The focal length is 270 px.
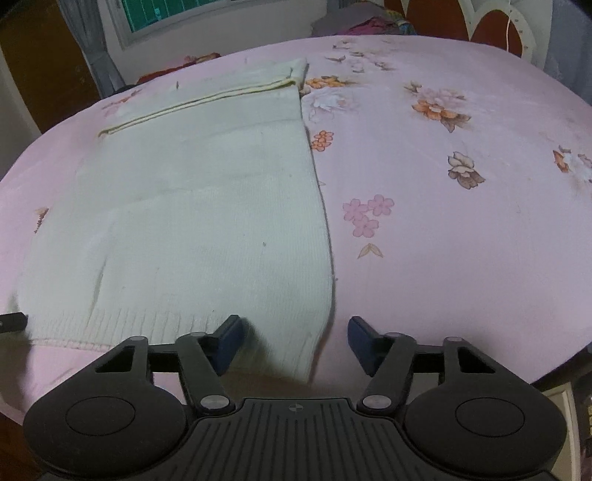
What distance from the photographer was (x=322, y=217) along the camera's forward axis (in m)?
0.207

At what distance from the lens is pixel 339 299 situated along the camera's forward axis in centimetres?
16.8

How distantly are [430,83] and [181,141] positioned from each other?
0.402 metres

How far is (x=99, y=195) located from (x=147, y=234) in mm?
140

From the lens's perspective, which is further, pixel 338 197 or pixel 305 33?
pixel 305 33

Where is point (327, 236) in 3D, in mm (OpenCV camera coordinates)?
(24, -14, 197)

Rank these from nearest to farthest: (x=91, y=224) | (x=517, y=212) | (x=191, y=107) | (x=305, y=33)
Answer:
(x=517, y=212) → (x=91, y=224) → (x=191, y=107) → (x=305, y=33)

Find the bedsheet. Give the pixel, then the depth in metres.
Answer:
(444,221), 0.191 metres

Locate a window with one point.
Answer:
(207, 14)

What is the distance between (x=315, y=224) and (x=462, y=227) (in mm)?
116

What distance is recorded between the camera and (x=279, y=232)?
0.202m

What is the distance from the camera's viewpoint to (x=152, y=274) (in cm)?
19.3

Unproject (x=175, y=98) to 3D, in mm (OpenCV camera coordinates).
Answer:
(-229, -304, 437)

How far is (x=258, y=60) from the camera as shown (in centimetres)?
50.7

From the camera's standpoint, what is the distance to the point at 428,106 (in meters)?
0.303

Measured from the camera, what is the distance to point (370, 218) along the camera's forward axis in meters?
0.202

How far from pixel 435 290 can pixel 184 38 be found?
2316 mm

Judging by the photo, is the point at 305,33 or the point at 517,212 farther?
the point at 305,33

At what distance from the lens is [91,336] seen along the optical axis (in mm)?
164

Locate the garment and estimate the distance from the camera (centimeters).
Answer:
(192,221), 22.0 centimeters
